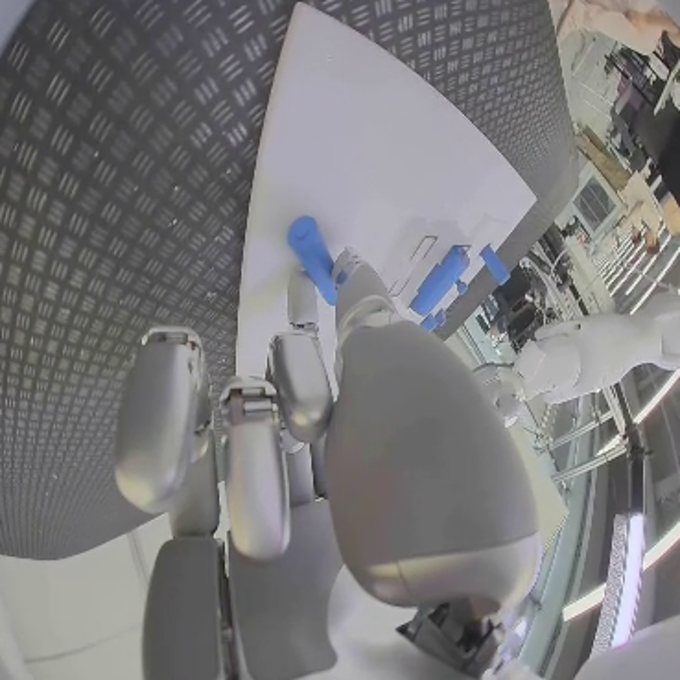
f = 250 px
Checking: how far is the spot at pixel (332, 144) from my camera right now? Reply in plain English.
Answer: I'd estimate 89mm.
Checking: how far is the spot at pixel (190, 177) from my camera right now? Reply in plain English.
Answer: Its depth is about 71mm.
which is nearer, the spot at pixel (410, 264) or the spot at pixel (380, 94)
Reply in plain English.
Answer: The spot at pixel (380, 94), I think.
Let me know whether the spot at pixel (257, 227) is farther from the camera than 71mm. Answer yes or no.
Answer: Yes
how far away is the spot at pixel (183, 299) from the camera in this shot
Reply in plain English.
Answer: Close to 106mm.
